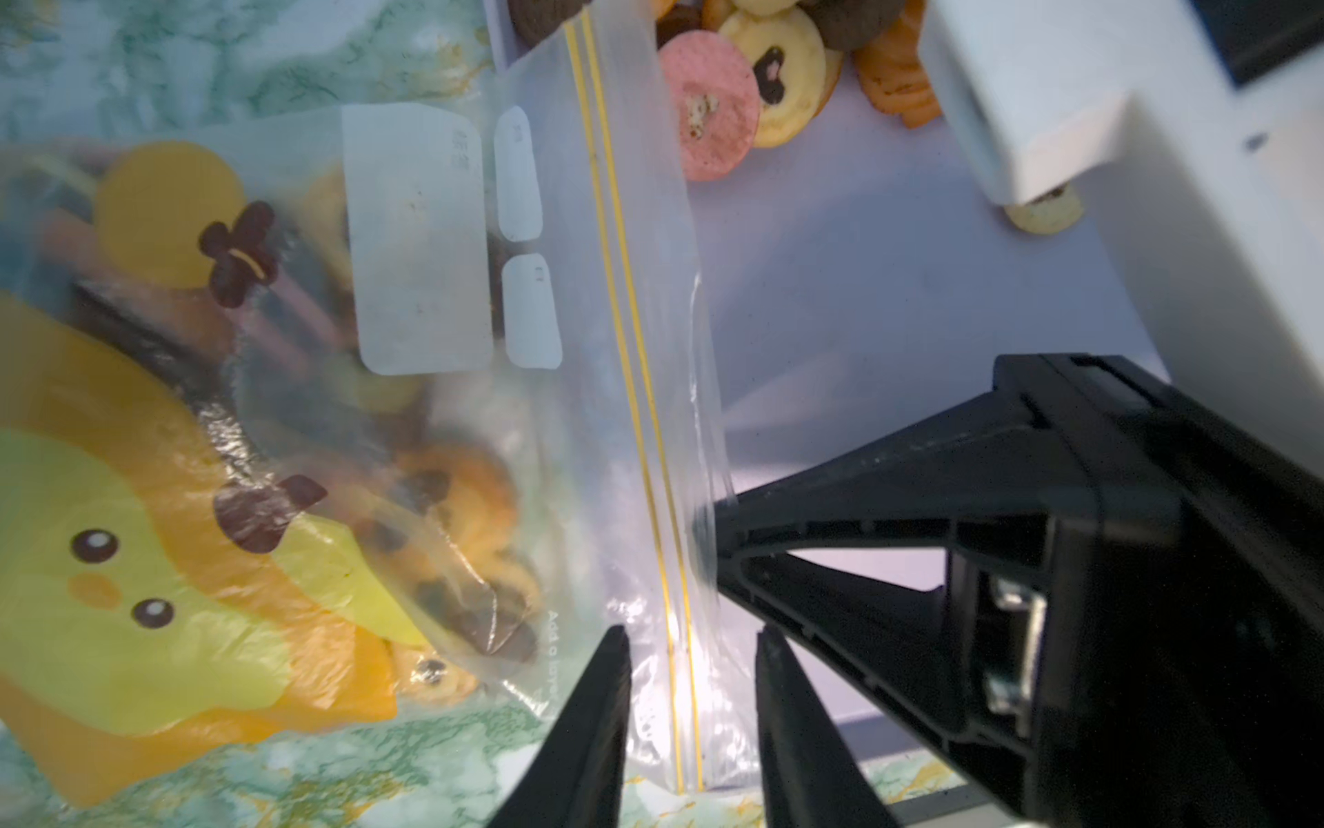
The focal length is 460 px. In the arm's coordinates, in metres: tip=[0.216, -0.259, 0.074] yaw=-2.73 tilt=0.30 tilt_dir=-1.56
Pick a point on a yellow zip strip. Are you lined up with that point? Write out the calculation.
Yellow zip strip: pixel (678, 556)
Going straight down, the gripper lands at: (674, 596)
Error right in the image ~ 0.000 m
Error up in the image ~ 0.011 m
Image right, in the arm's axes = (cos(yaw), sin(yaw)) = (cos(-2.73), sin(-2.73)) = (-0.916, -0.400)
Image up, in the arm's axes = (-sin(yaw), cos(yaw)) = (0.400, -0.916)
Move = error right * image right + error up * image up = 0.000 * (-0.916, -0.400) + 0.011 * (0.400, -0.916) = (0.004, -0.010) m
Goal = tip + move = (0.216, -0.259) + (0.004, -0.010) = (0.220, -0.269) m
Length of the move = sqrt(0.004**2 + (-0.010)**2) = 0.011 m
Lined up (within 0.02 m)? 0.011 < 0.02, so yes
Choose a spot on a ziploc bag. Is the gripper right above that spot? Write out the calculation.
Ziploc bag: pixel (227, 550)
Going straight down, the gripper lands at: (674, 596)
Error right in the image ~ -0.111 m
Error up in the image ~ 0.009 m
Image right, in the arm's axes = (cos(yaw), sin(yaw)) = (cos(-2.73), sin(-2.73)) = (-0.916, -0.400)
Image up, in the arm's axes = (-sin(yaw), cos(yaw)) = (0.400, -0.916)
Move = error right * image right + error up * image up = -0.111 * (-0.916, -0.400) + 0.009 * (0.400, -0.916) = (0.105, 0.036) m
Goal = tip + move = (0.216, -0.259) + (0.105, 0.036) = (0.321, -0.223) m
Length of the move = sqrt(0.105**2 + 0.036**2) = 0.111 m
Lined up (within 0.02 m)? 0.111 >= 0.02, so no
